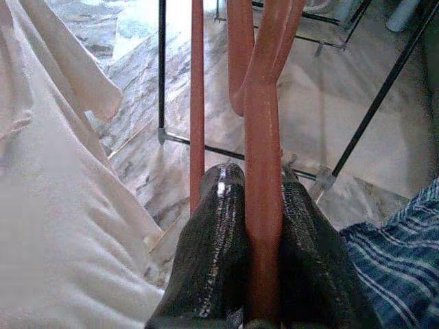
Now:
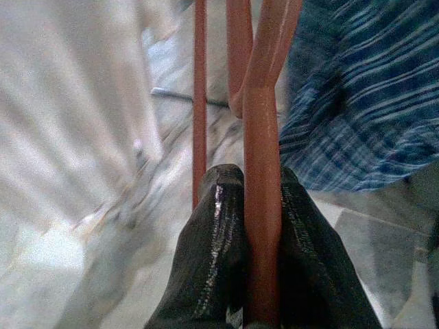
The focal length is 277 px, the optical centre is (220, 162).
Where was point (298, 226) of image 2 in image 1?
on the gripper
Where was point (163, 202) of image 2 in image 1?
hidden
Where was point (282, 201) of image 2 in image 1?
on the gripper
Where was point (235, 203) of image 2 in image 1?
on the gripper
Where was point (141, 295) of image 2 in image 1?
out of view
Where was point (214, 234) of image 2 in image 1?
on the gripper
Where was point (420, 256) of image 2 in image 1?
out of view
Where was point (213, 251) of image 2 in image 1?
on the gripper
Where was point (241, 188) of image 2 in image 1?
on the gripper
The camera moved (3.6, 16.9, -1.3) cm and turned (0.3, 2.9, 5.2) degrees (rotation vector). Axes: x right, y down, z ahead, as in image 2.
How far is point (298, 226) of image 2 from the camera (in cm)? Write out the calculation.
Match in image 1: it moves with the camera, so can't triangulate
Depth by eye ≈ 6.1 cm
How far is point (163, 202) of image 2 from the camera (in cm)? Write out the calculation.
Match in image 1: hidden, so can't triangulate
Depth by eye ≈ 83.0 cm
